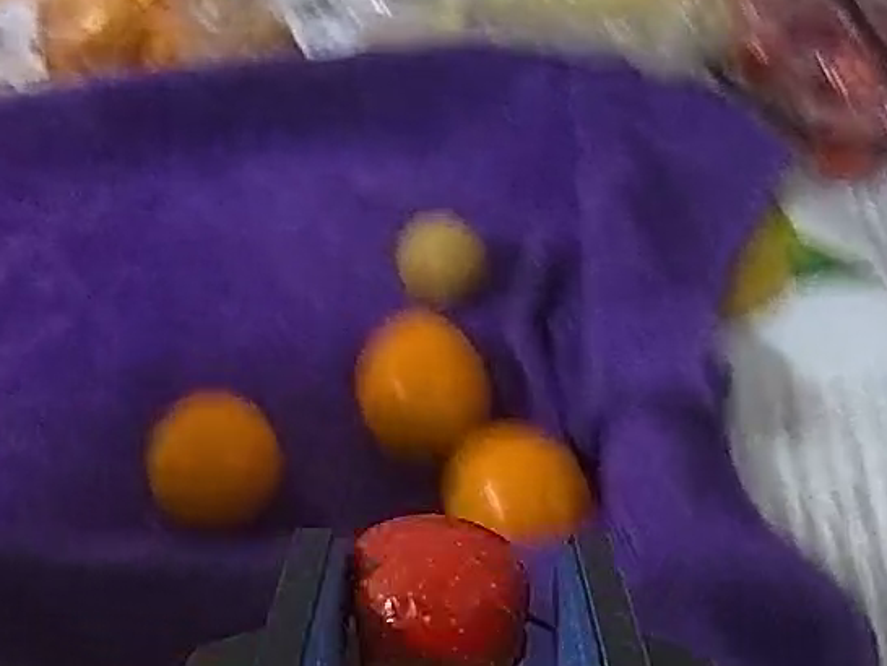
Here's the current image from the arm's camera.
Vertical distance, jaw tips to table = 92 millimetres.
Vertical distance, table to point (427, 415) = 23 millimetres.
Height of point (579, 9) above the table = 49 millimetres.
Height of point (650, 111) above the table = 26 millimetres.
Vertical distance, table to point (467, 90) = 22 millimetres.
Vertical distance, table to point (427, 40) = 34 millimetres.
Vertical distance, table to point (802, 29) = 31 millimetres.
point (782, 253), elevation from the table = 0 millimetres.
